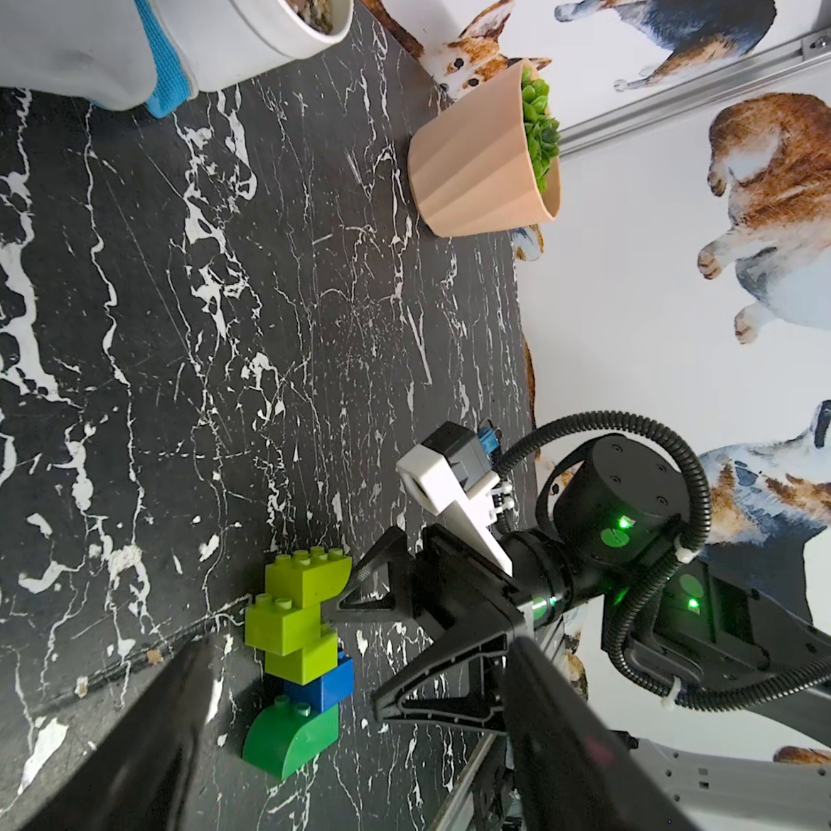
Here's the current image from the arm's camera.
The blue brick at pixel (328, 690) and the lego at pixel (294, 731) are 2.7 centimeters apart.
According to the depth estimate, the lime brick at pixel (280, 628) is 25.8 centimeters from the camera.
